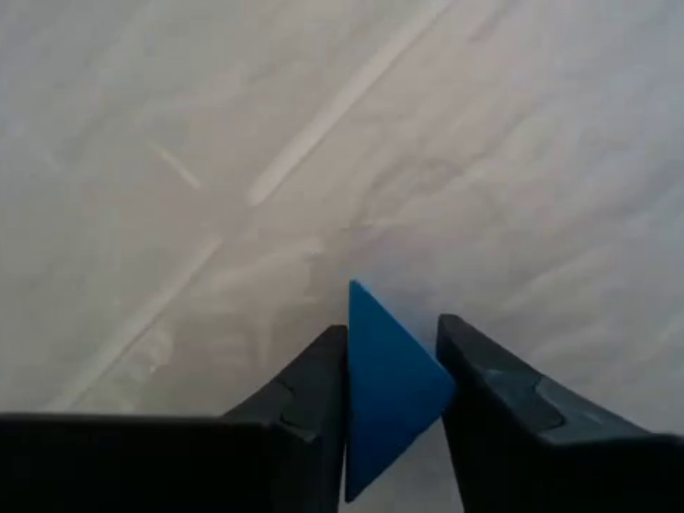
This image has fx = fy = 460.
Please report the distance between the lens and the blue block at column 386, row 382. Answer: It's about 0.083 m away.
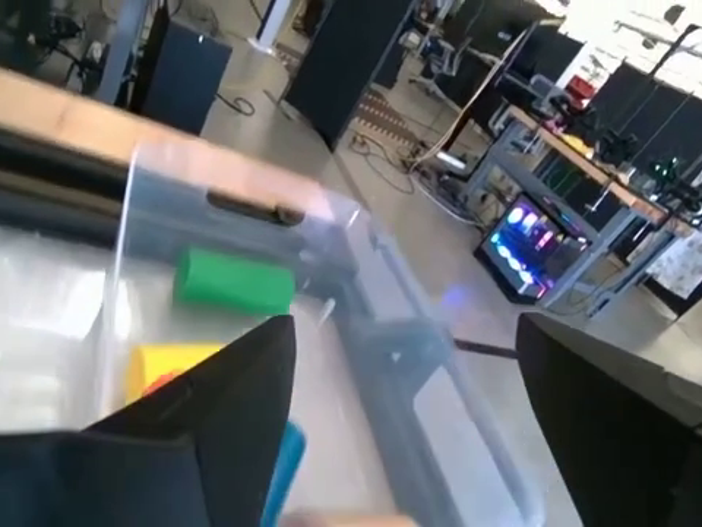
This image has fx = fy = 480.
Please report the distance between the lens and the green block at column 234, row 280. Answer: It's about 0.254 m away.
